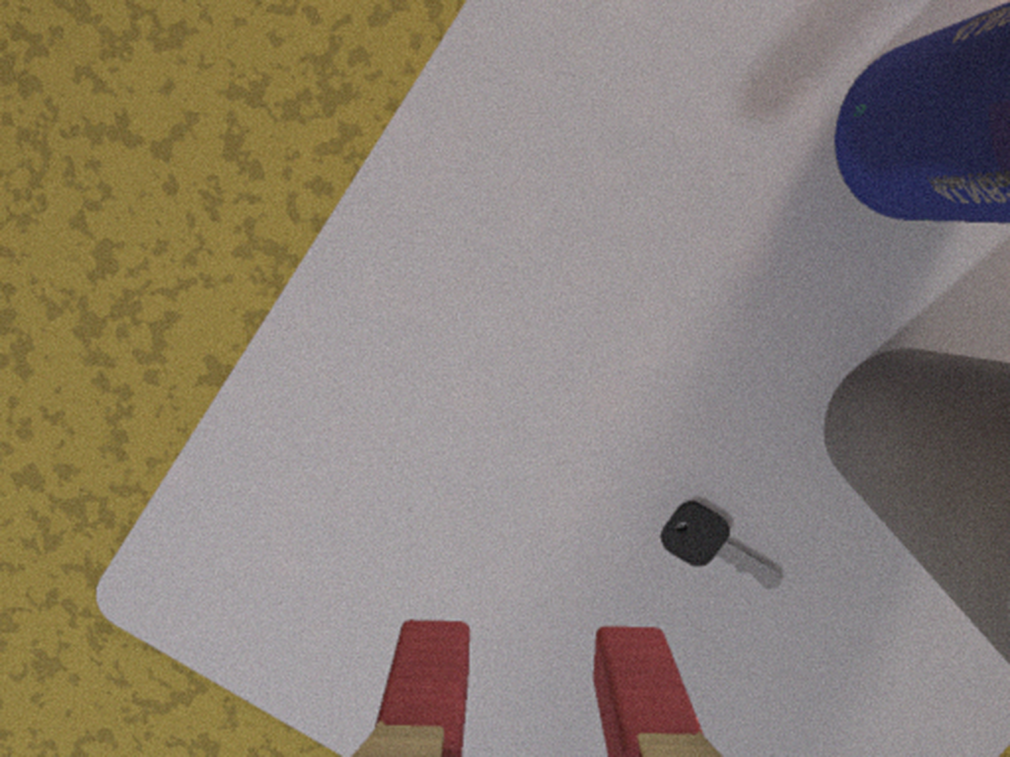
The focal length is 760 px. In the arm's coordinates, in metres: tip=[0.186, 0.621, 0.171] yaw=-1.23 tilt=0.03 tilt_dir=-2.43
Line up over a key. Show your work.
Key: at (711, 543)
Going straight down, the gripper lands at: (513, 401)
Offset right in the image ≈ 0.070 m
Offset up in the image ≈ -0.047 m
Image right, in the arm's axes = (cos(yaw), sin(yaw)) = (cos(-1.23), sin(-1.23)) = (0.334, -0.942)
Image up, in the arm's axes = (-sin(yaw), cos(yaw)) = (0.942, 0.334)
Move = offset right × image right + offset up × image up = 0.070 × (0.334, -0.942) + (-0.047) × (0.942, 0.334) = (-0.021, -0.082) m
Target = tip + move = (0.186, 0.621) + (-0.021, -0.082) = (0.165, 0.539) m
Length of the move = √((-0.021)² + (-0.082)²) = 0.085 m
Lined up already (within 0.02 m)? 0.085 ≥ 0.02, so no
